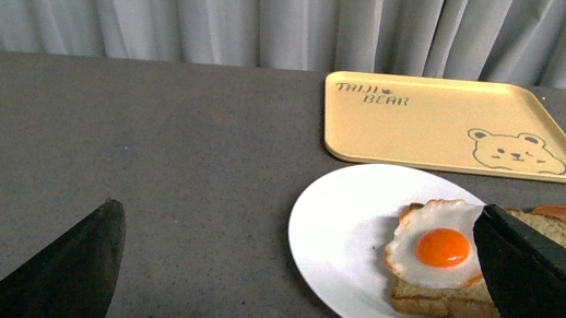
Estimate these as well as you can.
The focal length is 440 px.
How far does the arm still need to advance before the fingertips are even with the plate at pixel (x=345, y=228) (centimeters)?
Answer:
23.6cm
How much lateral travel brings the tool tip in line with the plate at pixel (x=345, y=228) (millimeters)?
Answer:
right 77mm
